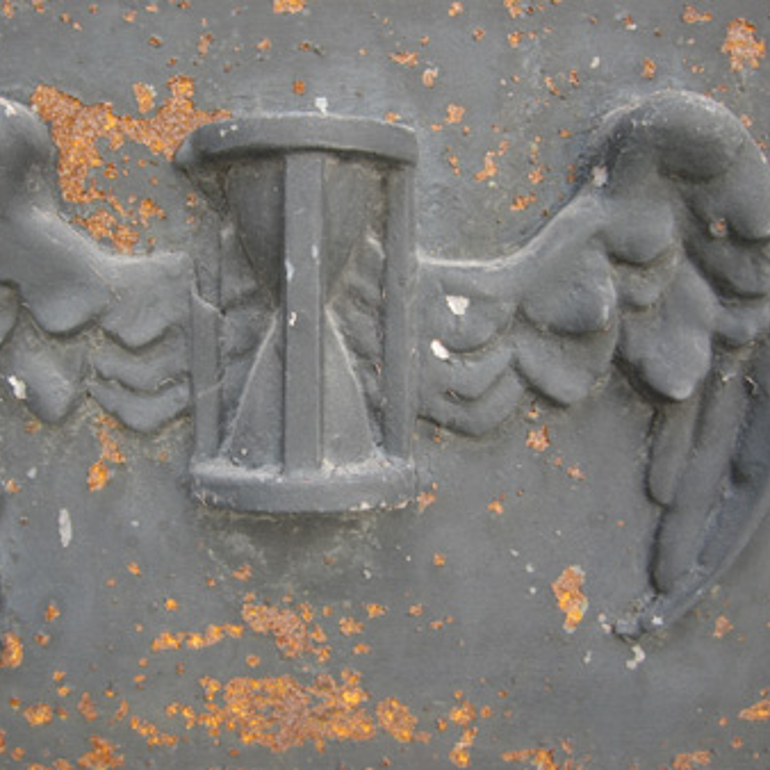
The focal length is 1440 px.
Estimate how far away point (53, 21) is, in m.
0.464
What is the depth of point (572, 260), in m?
0.459
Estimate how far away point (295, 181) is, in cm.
43.1
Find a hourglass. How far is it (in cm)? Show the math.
Pixel: (304, 315)
Edges: (304, 511), (308, 115)
Size in pixels = √((308 − 304)² + (511 − 115)²) = 396 px
Actual size ≈ 12.3 cm
Depth = focal length × actual size ÷ size in pixels = 1440 × 12.3 ÷ 396 = 44.7 cm
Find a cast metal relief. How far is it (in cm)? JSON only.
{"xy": [317, 331], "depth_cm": 44.1}
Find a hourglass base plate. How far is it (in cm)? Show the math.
Pixel: (304, 488)
Edges: (192, 488), (415, 486)
Size in pixels = √((415 − 192)² + (488 − 486)²) = 223 px
Actual size ≈ 6.8 cm
Depth = focal length × actual size ÷ size in pixels = 1440 × 6.8 ÷ 223 = 43.9 cm
